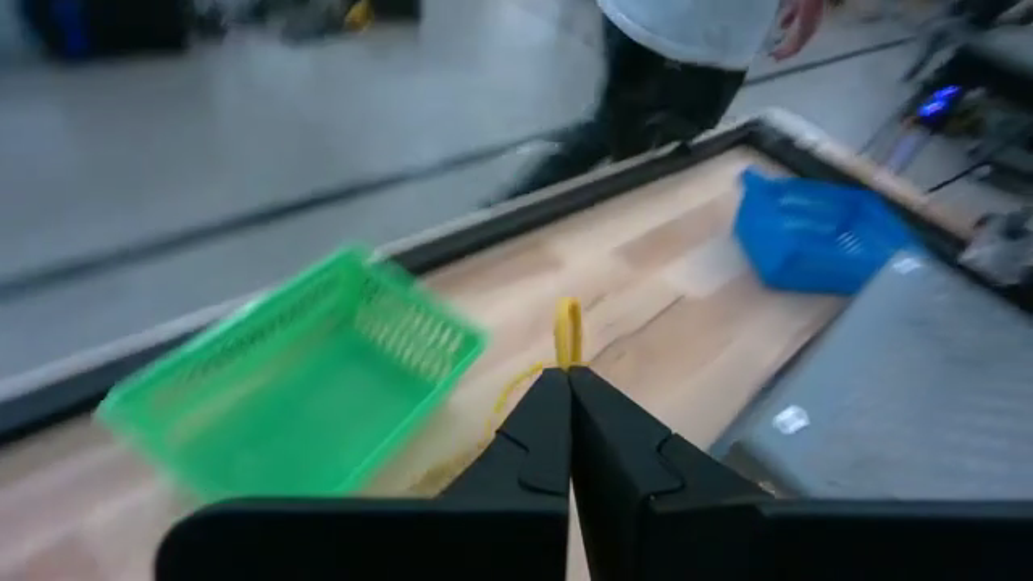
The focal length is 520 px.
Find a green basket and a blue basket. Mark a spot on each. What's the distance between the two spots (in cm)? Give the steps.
Green basket: pixel (281, 404), depth: about 30.4 cm
Blue basket: pixel (819, 233), depth: about 56.3 cm
Offset across the image: about 48.1 cm
Depth offset = 56.3 - 30.4 = 25.9 cm
Straight-line distance = sqrt(offset across the image^2 + depth offset^2) = sqrt(48.1^2 + 25.9^2) = 54.6 cm
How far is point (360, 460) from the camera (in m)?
0.292
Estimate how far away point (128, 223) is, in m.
1.508
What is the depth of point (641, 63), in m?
0.667
